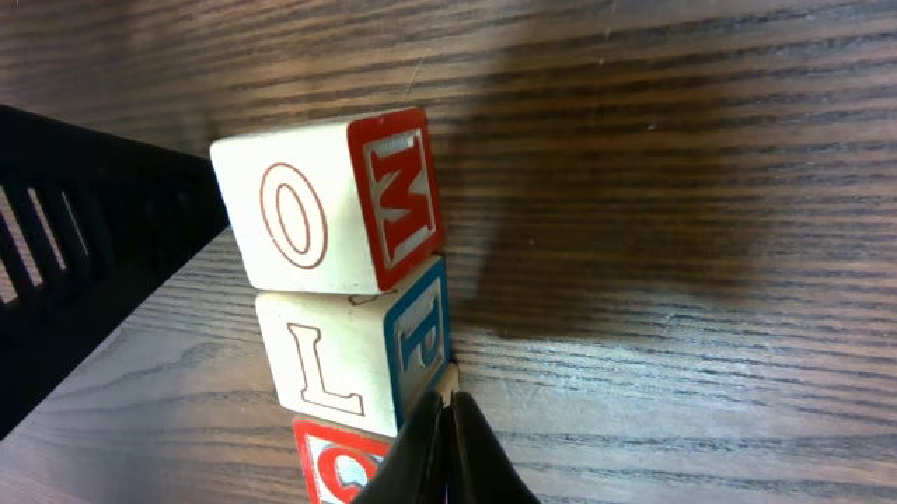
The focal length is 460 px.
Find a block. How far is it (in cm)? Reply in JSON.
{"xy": [328, 181], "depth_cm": 7.5}
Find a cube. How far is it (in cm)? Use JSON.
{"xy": [341, 452], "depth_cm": 9.8}
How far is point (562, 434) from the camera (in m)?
0.114
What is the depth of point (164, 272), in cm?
11.1
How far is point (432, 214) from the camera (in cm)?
9.9
